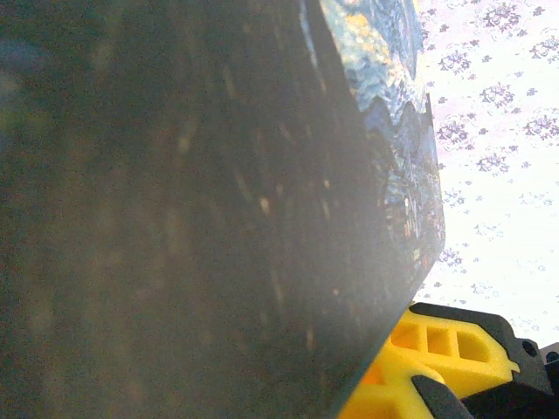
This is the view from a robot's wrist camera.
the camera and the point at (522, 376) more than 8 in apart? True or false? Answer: False.
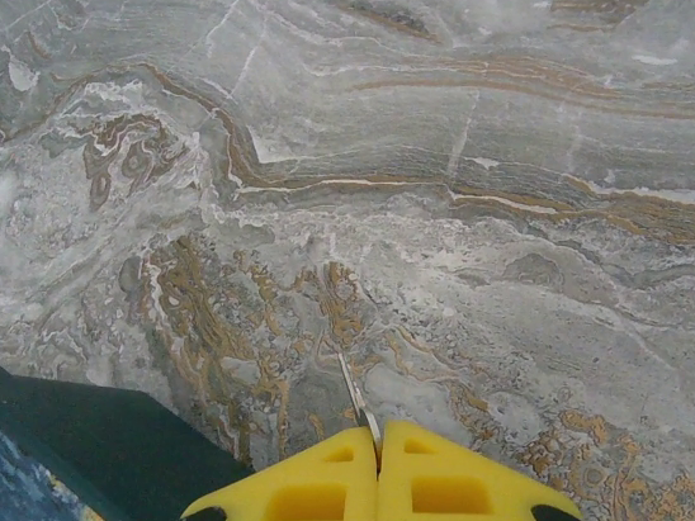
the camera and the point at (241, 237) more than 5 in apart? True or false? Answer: True.
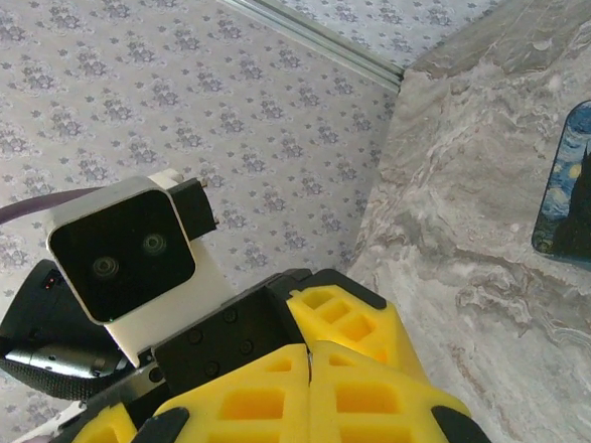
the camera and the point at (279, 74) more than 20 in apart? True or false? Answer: True.
